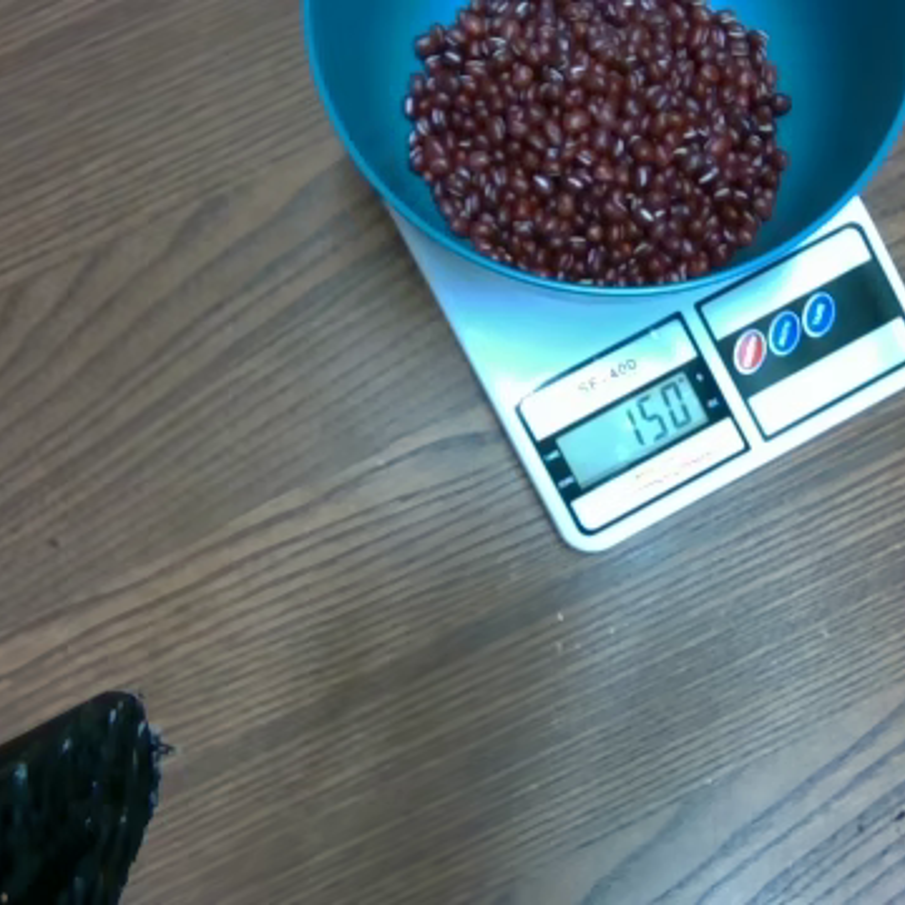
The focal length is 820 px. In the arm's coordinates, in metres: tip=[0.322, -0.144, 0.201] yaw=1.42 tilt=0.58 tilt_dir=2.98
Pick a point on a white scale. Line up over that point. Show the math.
White scale: at (659, 390)
Where the gripper would land: (543, 615)
Gap right in the image: about 0.040 m
Gap up in the image: about 0.080 m
Image right, in the arm's axes = (cos(yaw), sin(yaw)) = (cos(1.42), sin(1.42)) = (0.150, 0.989)
Image up, in the arm's axes = (-sin(yaw), cos(yaw)) = (-0.989, 0.150)
Move = gap right * image right + gap up * image up = 0.040 * (0.150, 0.989) + 0.080 * (-0.989, 0.150) = (-0.073, 0.052) m
Goal = tip + move = (0.322, -0.144) + (-0.073, 0.052) = (0.249, -0.092) m
Distance to move = sqrt((-0.073)^2 + 0.052^2) = 0.090 m
Lined up before the move (within 0.02 m)? 0.090 >= 0.02, so no
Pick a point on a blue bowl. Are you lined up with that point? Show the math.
Blue bowl: at (843, 41)
Where the gripper would land: (543, 615)
Gap right in the image: about 0.090 m
Gap up in the image: about 0.180 m
Image right, in the arm's axes = (cos(yaw), sin(yaw)) = (cos(1.42), sin(1.42)) = (0.150, 0.989)
Image up, in the arm's axes = (-sin(yaw), cos(yaw)) = (-0.989, 0.150)
Move = gap right * image right + gap up * image up = 0.090 * (0.150, 0.989) + 0.180 * (-0.989, 0.150) = (-0.165, 0.116) m
Goal = tip + move = (0.322, -0.144) + (-0.165, 0.116) = (0.157, -0.028) m
Distance to move = sqrt((-0.165)^2 + 0.116^2) = 0.202 m
Lined up (within 0.02 m)? 0.202 >= 0.02, so no
